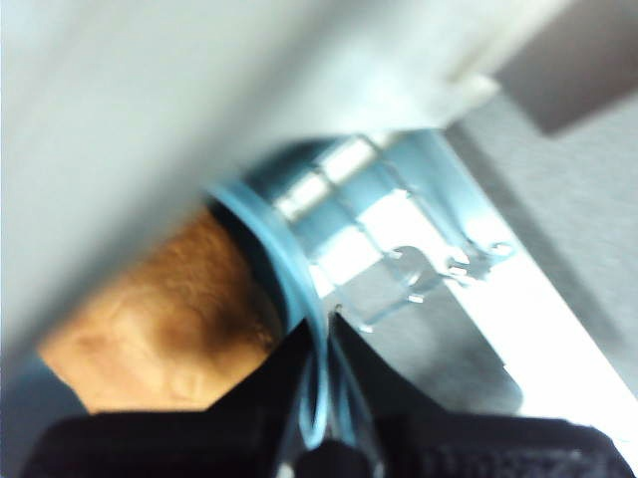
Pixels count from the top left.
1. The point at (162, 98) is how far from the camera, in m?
0.081 meters
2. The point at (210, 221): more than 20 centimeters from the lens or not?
no
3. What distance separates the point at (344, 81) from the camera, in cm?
9.9 centimeters
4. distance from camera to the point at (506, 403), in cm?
24.0 centimeters
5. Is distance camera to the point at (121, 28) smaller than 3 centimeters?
no
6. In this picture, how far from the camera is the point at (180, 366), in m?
0.112 meters
